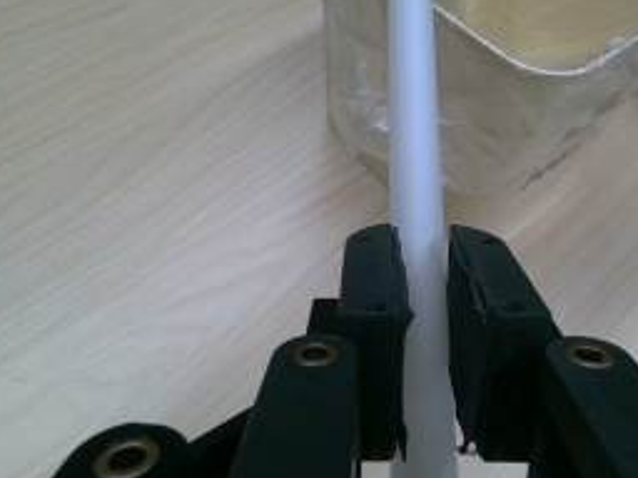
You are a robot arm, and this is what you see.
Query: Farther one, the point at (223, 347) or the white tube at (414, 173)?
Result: The point at (223, 347)
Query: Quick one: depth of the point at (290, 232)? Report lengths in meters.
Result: 0.327 meters
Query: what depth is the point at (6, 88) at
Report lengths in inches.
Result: 15.1 inches
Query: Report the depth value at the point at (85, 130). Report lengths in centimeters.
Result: 36.5 centimeters
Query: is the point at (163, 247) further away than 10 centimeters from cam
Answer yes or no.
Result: Yes
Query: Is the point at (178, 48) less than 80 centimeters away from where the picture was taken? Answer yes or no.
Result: Yes
